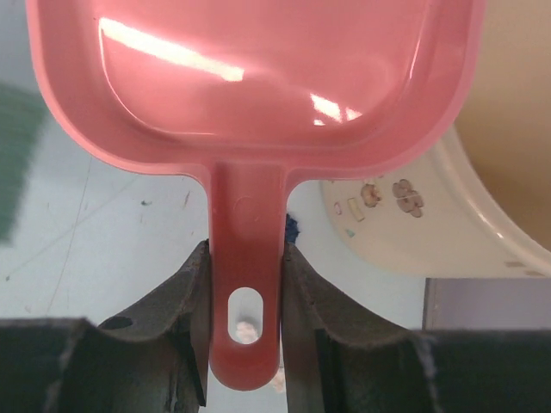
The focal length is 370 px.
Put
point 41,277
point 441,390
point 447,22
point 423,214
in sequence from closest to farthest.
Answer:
point 441,390
point 447,22
point 423,214
point 41,277

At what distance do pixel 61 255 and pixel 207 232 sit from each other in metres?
0.160

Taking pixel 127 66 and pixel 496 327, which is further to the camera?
pixel 496 327

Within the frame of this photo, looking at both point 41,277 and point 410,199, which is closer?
point 410,199

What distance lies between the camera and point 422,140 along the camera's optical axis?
4.81 inches

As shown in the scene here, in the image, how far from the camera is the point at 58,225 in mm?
385

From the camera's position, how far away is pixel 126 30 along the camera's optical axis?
0.419ft

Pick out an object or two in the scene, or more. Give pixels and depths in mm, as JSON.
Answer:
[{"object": "pan", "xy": [263, 77], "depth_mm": 136}]

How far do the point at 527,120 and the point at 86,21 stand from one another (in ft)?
1.356

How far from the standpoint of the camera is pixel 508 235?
9.32 inches

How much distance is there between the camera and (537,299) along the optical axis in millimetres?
394

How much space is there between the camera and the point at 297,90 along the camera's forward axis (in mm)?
137

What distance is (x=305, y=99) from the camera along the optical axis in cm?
13.8

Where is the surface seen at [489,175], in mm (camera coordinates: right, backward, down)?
(238, -427, -34)

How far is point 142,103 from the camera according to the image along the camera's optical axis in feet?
0.438

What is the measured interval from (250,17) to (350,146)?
58 mm

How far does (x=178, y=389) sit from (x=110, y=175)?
39.7 cm

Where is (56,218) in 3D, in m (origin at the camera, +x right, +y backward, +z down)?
(-0.238, -0.386, 0.014)
